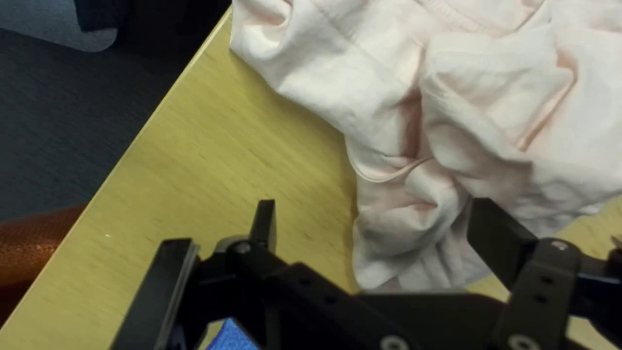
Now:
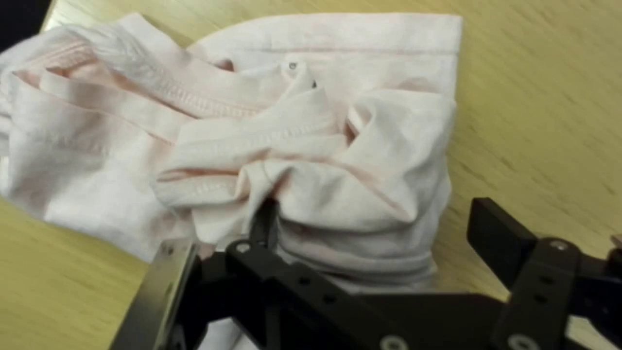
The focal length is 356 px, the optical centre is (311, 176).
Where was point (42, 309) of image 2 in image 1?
[220, 175]
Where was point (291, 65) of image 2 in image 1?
out of view
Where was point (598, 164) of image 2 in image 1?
out of view
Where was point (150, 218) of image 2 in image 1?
[384, 103]
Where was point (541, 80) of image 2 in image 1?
out of view
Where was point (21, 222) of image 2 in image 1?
[227, 90]
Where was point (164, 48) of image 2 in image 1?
out of view
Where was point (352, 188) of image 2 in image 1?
[596, 104]
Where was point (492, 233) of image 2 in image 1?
on the gripper
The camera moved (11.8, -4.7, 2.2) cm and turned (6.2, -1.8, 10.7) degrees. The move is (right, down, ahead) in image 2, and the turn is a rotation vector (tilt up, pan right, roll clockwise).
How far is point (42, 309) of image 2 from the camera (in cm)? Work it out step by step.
Same point in image 1: (220, 175)
Lens distortion: small
With the camera's turn undone = (220, 175) rotated by (-6.2, 1.8, -10.7) degrees = (236, 229)
Shift in x = 236 - 42 = 194 px
Pixels from centre = 236 - 311 = -75 px
Depth = (focal length * move right - pixels from centre * move ahead) / shift = (356 * 11.8 - (-75) * 2.2) / 194 = (4200.8 - (-165)) / 194 = 4365.8 / 194 = 22.5 cm
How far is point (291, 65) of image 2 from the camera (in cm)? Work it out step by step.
Same point in image 1: out of view, so can't triangulate
Estimated depth: about 18.1 cm
